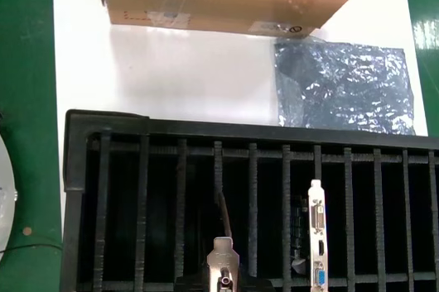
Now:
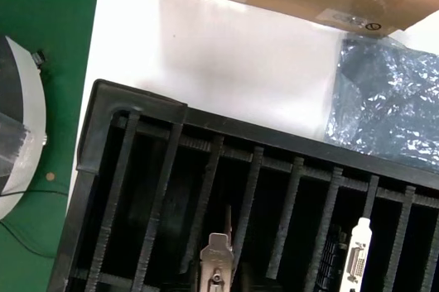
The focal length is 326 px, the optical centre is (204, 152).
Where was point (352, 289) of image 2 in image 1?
[320, 241]
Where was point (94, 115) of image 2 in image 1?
[72, 141]
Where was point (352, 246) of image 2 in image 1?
[311, 204]
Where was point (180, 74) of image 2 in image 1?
[138, 98]
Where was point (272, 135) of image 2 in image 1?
[225, 128]
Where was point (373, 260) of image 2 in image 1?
[334, 217]
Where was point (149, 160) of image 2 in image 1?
[126, 173]
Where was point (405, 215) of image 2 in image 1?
[348, 172]
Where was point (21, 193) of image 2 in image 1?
[1, 253]
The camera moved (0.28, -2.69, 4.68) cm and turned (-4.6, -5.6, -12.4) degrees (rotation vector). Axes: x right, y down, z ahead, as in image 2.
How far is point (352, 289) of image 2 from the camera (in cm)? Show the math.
In image 1: (320, 241)
Lens distortion: small
With the camera's turn undone = (320, 241) rotated by (4.6, 5.6, 12.4) degrees = (334, 243)
Parallax in y = 243 − 289 = -46 px
Pixels from centre = 243 − 152 = 91 px
Depth = (focal length × move down − pixels from centre × move ahead) ÷ parallax = (326 × (-2.69) − 91 × 4.68) ÷ (-46) = (-876.94 − 425.88) ÷ (-46) = -1302.82 ÷ (-46) = 28.3 cm
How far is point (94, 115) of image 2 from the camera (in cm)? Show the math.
In image 1: (72, 141)
Lens distortion: small
With the camera's turn undone = (72, 141) rotated by (4.6, 5.6, 12.4) degrees = (115, 92)
Parallax in y = 92 − 115 = -23 px
Pixels from centre = 92 − 152 = -60 px
Depth = (focal length × move down − pixels from centre × move ahead) ÷ parallax = (326 × (-2.69) − (-60) × 4.68) ÷ (-23) = (-876.94 − (-280.8)) ÷ (-23) = -596.14 ÷ (-23) = 25.9 cm
